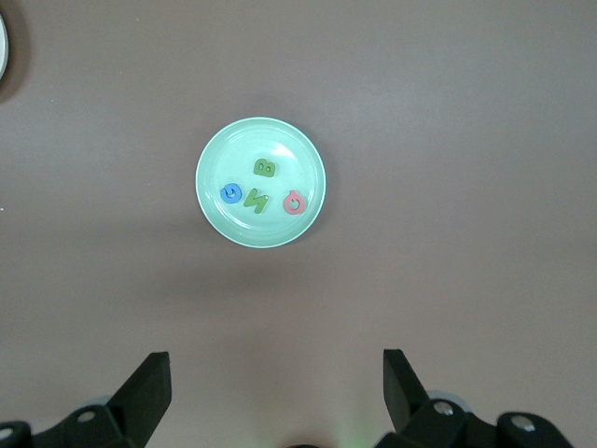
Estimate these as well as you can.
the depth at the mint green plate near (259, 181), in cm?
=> 57.0
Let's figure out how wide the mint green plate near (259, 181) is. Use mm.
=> 196
